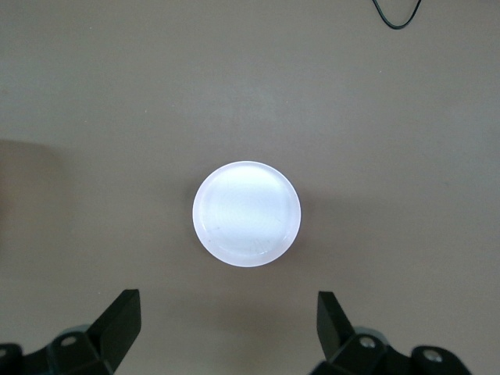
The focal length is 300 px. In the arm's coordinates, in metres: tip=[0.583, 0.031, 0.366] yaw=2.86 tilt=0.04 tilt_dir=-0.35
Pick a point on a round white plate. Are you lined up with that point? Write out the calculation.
Round white plate: at (247, 205)
Spot straight below the gripper: (252, 199)
Offset right in the image: about -0.010 m
Offset up in the image: about -0.010 m
Image right, in the arm's axes = (cos(yaw), sin(yaw)) = (cos(2.86), sin(2.86)) = (-0.961, 0.278)
Image up, in the arm's axes = (-sin(yaw), cos(yaw)) = (-0.278, -0.961)
Move = offset right * image right + offset up * image up = -0.010 * (-0.961, 0.278) + (-0.010) * (-0.278, -0.961) = (0.012, 0.007) m
Goal = tip + move = (0.583, 0.031) + (0.012, 0.007) = (0.595, 0.038) m
Distance to move = sqrt(0.012^2 + 0.007^2) = 0.014 m
Lined up (within 0.02 m)? 0.014 < 0.02, so yes
